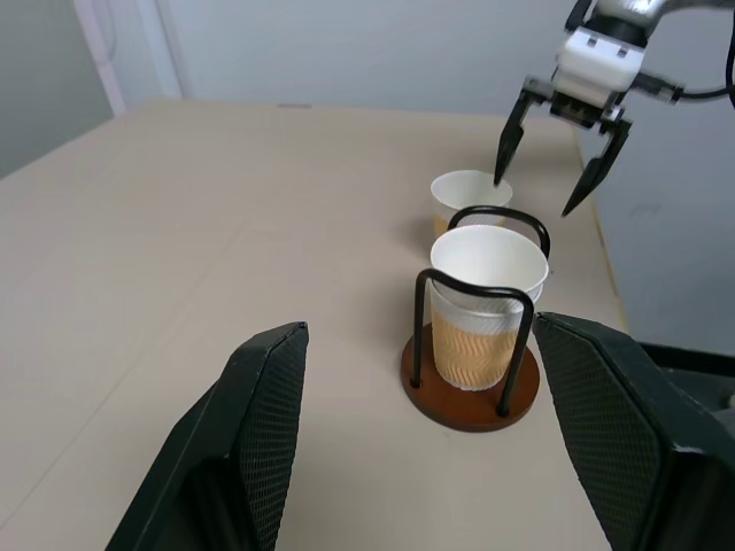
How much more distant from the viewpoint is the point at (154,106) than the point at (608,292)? roughly 379 millimeters
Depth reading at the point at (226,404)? roughly 68 millimeters
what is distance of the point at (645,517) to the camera roughly 64 millimeters
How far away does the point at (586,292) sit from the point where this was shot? roughly 402 millimeters
